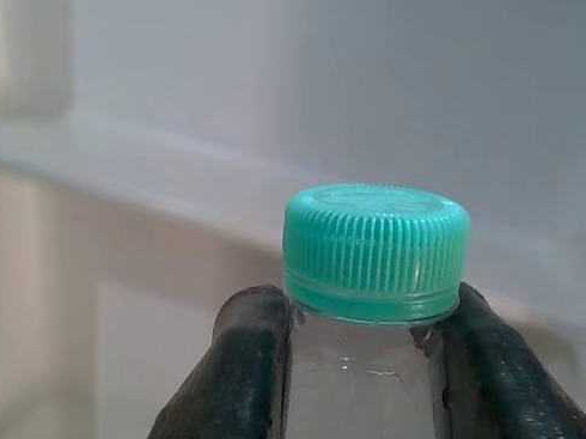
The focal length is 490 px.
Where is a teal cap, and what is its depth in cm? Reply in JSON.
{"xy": [374, 249], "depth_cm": 7.3}
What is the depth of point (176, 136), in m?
0.24
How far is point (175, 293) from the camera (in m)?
0.29
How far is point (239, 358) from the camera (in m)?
0.07
